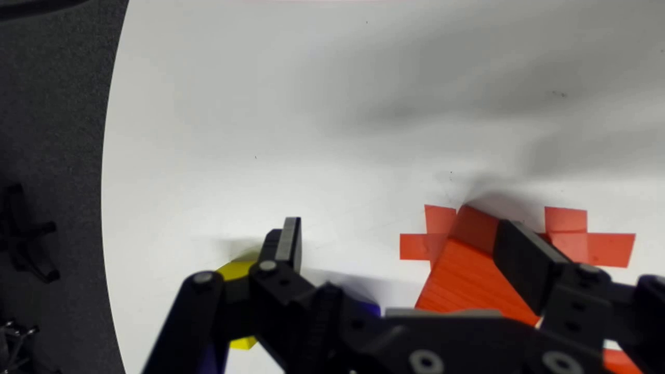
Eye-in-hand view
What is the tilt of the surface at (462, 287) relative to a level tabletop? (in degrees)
Roughly 9 deg
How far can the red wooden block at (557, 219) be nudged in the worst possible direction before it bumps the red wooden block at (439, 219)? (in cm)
Roughly 5 cm
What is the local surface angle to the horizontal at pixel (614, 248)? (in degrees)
Roughly 0 deg
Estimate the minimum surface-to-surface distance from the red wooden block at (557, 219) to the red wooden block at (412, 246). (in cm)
Roughly 7 cm
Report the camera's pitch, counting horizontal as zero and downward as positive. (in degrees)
Roughly 59 deg
